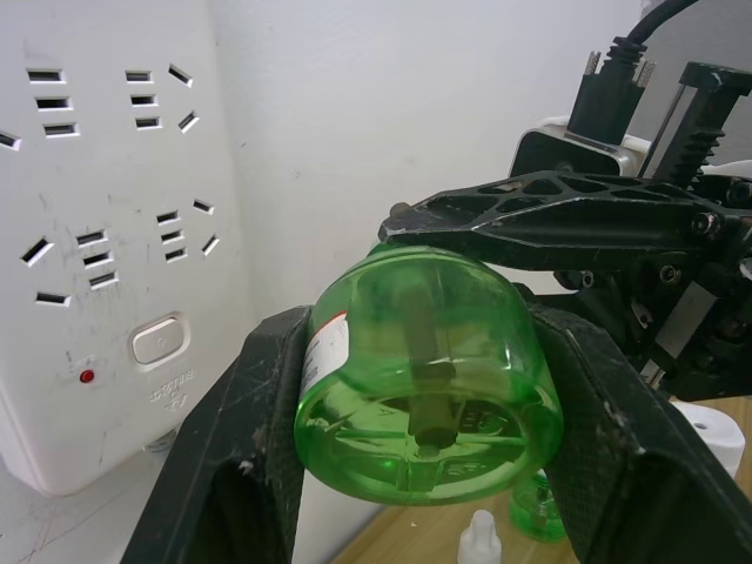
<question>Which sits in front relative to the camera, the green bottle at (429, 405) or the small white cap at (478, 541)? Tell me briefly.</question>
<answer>Going with the green bottle.</answer>
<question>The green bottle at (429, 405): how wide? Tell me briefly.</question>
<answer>Looks like 0.038 metres.</answer>
